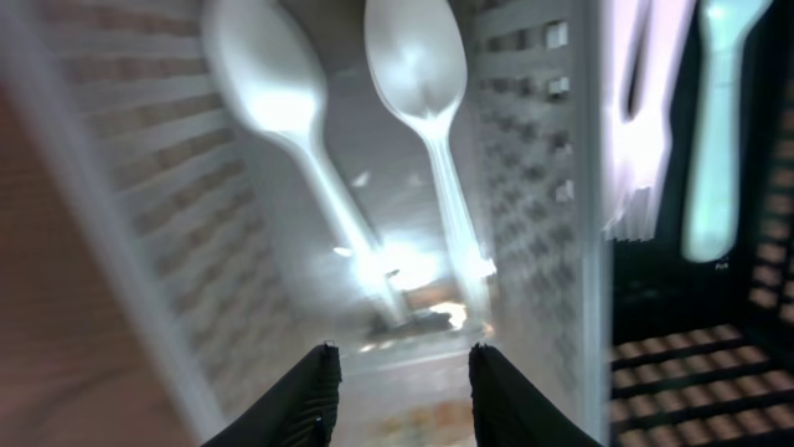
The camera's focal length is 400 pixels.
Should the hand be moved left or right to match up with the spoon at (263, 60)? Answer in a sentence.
For alignment with the spoon at (263, 60), the direction of travel is left.
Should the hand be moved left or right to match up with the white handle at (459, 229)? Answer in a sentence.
For alignment with the white handle at (459, 229), the direction of travel is right.
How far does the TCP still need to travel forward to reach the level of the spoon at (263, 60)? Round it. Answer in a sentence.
Depth-wise, along the approach, the spoon at (263, 60) lies in front of the fingers by 11 cm.
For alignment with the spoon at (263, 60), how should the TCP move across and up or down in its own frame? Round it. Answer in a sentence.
In the gripper's own frame, pointing the fingers straight at the spoon at (263, 60) calls for a shift of 6 cm to the left and 6 cm up.
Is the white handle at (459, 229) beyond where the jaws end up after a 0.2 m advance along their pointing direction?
No
